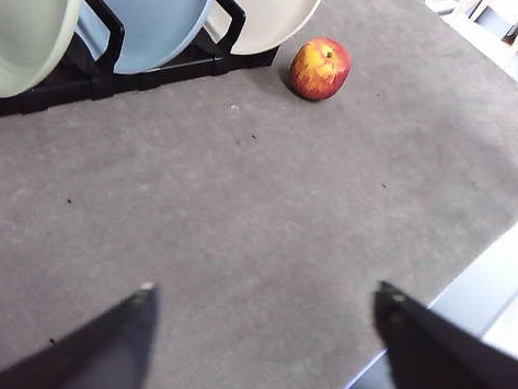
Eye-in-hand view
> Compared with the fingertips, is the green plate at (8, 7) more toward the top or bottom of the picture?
top
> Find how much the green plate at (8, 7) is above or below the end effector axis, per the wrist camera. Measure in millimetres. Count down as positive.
-75
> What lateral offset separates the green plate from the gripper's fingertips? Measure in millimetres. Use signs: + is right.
-229
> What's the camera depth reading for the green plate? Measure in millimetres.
438
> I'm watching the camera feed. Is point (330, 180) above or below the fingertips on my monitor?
above
